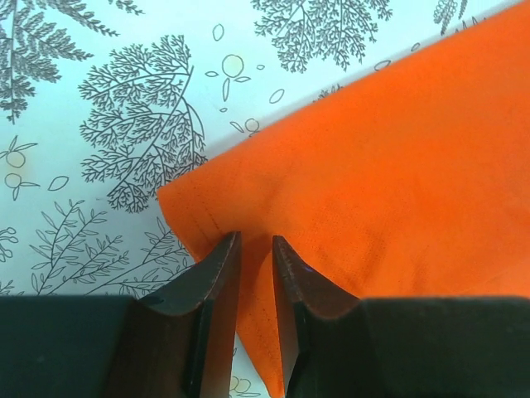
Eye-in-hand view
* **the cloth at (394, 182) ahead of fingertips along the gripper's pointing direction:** 1.0 inches
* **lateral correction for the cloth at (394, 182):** right
